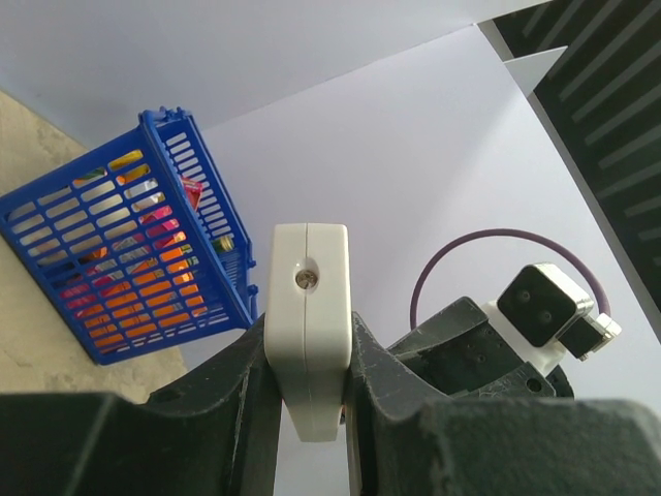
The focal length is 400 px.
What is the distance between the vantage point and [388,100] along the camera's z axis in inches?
36.71

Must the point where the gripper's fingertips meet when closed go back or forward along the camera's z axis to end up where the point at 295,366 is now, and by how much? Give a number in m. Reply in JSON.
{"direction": "back", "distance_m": 0.052}

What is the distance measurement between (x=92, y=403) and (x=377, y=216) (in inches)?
33.99

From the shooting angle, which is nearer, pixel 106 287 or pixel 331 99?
pixel 106 287

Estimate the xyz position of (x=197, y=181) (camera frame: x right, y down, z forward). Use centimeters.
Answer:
(-27.3, -13.7, 78.6)

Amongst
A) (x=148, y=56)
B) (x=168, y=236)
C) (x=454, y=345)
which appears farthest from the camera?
(x=148, y=56)

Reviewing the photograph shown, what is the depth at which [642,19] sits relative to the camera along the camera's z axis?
8.345 feet

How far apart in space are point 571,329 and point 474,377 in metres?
0.07

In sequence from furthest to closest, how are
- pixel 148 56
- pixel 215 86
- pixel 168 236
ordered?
pixel 215 86 → pixel 148 56 → pixel 168 236

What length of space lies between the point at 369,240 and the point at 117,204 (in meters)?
0.54

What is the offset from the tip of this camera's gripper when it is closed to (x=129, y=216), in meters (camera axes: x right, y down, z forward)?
(-0.221, -0.063, 0.293)

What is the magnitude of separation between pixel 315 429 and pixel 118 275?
0.41m

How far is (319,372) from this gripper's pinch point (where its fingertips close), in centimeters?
5.0

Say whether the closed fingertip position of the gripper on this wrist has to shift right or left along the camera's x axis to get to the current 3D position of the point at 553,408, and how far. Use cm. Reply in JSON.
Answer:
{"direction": "right", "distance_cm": 2.6}

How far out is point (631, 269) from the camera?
2.95 m

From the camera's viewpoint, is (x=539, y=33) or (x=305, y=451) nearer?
(x=305, y=451)

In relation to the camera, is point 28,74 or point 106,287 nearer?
point 106,287

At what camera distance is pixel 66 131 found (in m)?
0.71

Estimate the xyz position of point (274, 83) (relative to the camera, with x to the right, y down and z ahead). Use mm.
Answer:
(-136, -364, 868)

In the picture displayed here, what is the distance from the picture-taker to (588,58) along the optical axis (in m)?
2.95

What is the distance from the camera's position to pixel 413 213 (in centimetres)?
88.7

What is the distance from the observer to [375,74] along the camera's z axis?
0.94 m

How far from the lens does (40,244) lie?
444 millimetres

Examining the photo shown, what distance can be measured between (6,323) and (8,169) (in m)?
0.22

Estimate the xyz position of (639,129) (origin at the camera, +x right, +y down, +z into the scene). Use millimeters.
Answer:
(2065, -829, 2714)

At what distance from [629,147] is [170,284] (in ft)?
10.93

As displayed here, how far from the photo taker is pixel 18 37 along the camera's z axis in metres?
0.54
